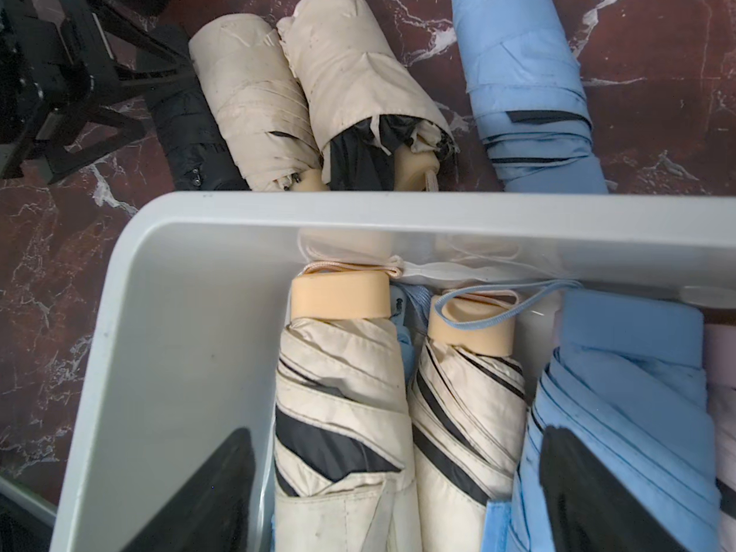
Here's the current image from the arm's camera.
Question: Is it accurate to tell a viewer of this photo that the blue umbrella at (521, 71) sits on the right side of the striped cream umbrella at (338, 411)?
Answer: Yes.

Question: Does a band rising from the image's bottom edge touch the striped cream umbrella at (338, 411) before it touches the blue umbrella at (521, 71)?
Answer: Yes.

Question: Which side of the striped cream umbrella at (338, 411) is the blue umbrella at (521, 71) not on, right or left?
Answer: Left.

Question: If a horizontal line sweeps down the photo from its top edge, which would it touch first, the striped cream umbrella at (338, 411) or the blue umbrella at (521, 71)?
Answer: The blue umbrella.

